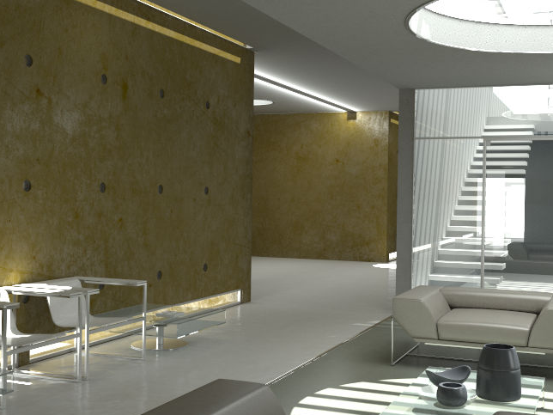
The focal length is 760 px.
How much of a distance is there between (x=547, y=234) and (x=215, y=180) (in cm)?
386

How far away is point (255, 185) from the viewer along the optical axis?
58.0 ft

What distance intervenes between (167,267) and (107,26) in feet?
8.46

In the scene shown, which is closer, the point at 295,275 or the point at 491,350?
the point at 491,350

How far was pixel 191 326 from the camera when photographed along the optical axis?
22.1ft

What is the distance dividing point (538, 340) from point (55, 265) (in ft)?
13.1

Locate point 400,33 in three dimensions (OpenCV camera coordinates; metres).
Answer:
(0.99, -1.38, 6.02)

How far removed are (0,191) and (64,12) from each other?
1.70 m

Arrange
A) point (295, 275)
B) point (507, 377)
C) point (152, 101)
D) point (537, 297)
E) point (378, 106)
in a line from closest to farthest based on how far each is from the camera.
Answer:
1. point (507, 377)
2. point (537, 297)
3. point (152, 101)
4. point (295, 275)
5. point (378, 106)

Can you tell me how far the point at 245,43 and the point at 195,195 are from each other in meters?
2.15

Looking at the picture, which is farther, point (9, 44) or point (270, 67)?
point (270, 67)

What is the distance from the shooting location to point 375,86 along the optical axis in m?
12.9

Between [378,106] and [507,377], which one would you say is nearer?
[507,377]

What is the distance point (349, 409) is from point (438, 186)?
442 centimetres

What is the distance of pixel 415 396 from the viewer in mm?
4571

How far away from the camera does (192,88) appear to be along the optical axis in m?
8.60

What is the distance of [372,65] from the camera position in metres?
7.49

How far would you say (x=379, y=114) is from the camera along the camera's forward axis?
1649 centimetres

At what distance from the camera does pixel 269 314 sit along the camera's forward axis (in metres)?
8.98

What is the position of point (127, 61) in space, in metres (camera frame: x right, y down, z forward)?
(-1.44, -1.41, 7.42)

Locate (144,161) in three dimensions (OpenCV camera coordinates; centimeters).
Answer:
(-133, -46, 773)

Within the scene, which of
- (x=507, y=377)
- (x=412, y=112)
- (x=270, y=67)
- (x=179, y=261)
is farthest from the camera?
(x=270, y=67)

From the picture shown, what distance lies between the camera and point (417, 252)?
29.5ft
